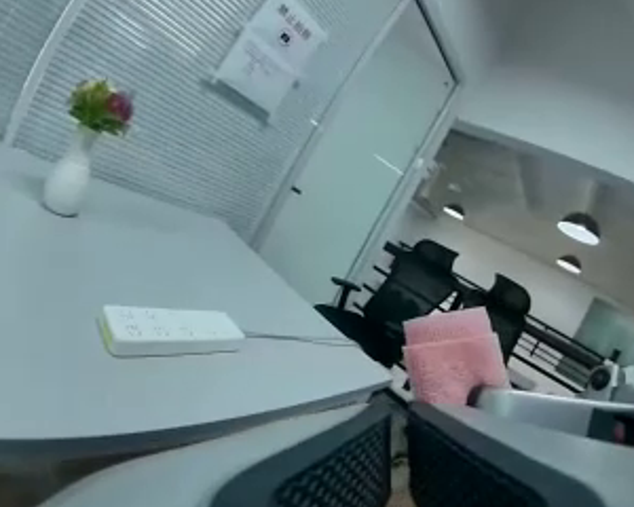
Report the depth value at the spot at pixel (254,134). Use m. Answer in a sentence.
It's roughly 1.44 metres from the lens.
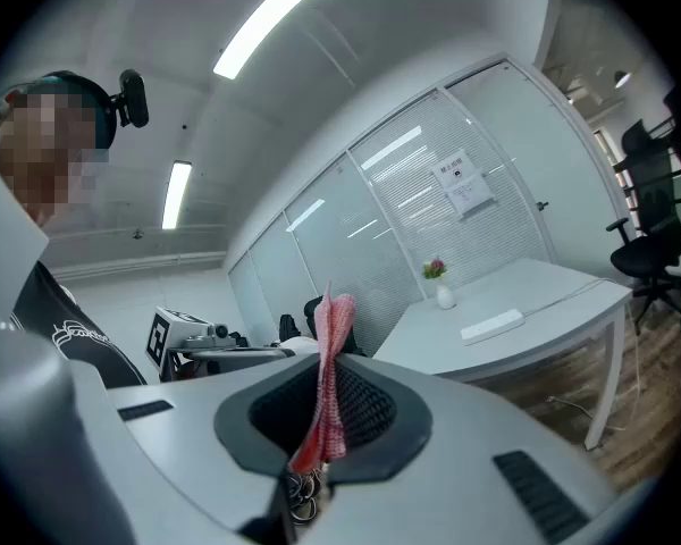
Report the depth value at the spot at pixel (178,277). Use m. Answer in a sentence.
It's roughly 2.74 metres from the lens.
